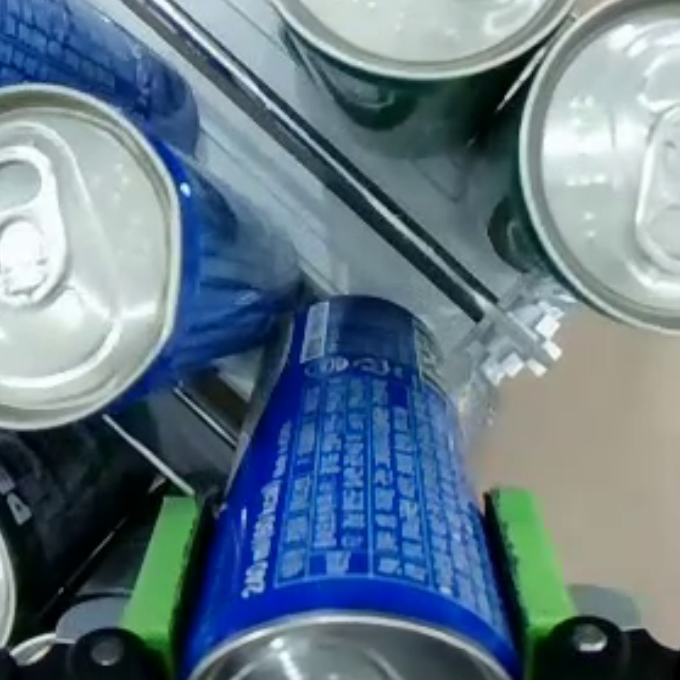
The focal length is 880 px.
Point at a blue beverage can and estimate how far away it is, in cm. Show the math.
Position in the image: (69, 266)
Edges: (14, 88), (132, 395)
Size in pixels = √((132 - 14)² + (395 - 88)²) = 329 px
Real size ≈ 4.8 cm
Depth = focal length × real size / size in pixels = 880 × 4.8 / 329 = 12.8 cm
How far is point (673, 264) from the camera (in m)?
0.12
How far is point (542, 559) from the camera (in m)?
0.12
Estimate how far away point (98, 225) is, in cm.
12.3
